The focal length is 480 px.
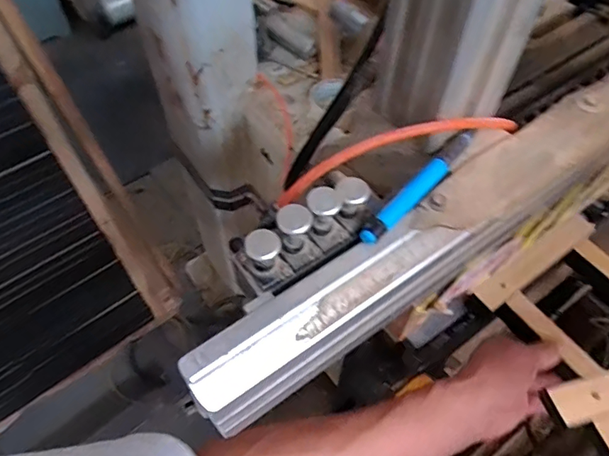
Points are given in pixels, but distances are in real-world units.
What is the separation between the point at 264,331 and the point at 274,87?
670 millimetres

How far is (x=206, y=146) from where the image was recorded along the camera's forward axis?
3.224 ft

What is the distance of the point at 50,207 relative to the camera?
53.1 cm

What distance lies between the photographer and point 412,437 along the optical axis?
1.310ft

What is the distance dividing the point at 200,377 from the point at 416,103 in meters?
0.209

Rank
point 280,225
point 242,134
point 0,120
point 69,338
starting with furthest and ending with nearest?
1. point 242,134
2. point 69,338
3. point 0,120
4. point 280,225

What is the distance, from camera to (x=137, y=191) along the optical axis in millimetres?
2028

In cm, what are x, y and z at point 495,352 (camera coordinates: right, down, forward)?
(17.6, 11.5, 44.5)

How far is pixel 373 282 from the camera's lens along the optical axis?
10.93 inches

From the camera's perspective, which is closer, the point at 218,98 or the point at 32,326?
the point at 32,326

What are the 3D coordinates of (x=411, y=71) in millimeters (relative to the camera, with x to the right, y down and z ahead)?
(66, -96, 297)

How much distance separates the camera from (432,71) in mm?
283

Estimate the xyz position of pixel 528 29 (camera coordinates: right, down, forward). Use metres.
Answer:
(0.130, -0.115, 0.279)

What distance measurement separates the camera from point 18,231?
52.9cm

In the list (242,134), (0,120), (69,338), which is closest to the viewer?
(0,120)

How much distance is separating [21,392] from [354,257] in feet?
2.321

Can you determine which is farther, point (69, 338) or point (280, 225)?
point (69, 338)

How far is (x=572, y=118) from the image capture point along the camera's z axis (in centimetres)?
34.1

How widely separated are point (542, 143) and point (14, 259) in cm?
54.9

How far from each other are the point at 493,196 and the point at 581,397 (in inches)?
6.78

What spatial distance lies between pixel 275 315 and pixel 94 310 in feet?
1.849

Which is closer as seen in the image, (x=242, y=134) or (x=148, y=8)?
(x=148, y=8)

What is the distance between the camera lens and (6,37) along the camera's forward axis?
1.204 ft
